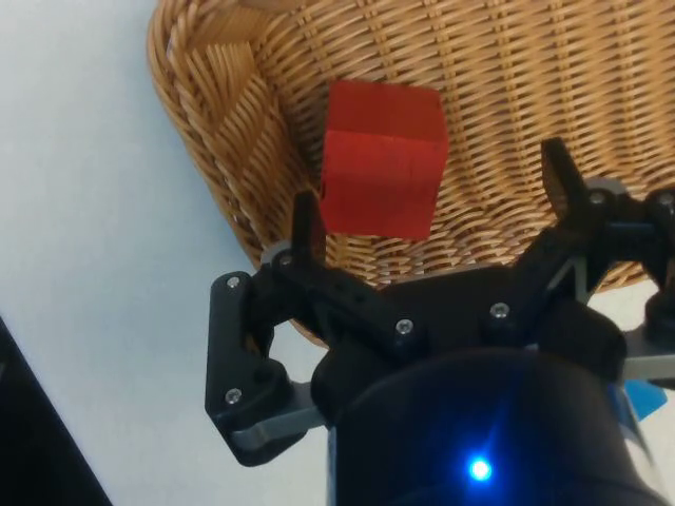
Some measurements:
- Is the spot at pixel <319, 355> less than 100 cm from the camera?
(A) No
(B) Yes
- (B) Yes
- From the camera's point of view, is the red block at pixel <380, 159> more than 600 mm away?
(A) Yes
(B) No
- (B) No
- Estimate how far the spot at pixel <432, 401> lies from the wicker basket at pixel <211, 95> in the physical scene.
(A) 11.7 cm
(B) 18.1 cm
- (B) 18.1 cm
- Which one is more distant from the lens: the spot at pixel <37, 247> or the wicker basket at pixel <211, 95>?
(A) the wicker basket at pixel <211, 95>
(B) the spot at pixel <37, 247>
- (B) the spot at pixel <37, 247>
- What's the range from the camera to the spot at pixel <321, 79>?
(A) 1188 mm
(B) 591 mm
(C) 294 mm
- (C) 294 mm
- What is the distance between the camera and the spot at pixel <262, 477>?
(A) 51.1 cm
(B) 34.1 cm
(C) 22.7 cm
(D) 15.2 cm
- (A) 51.1 cm
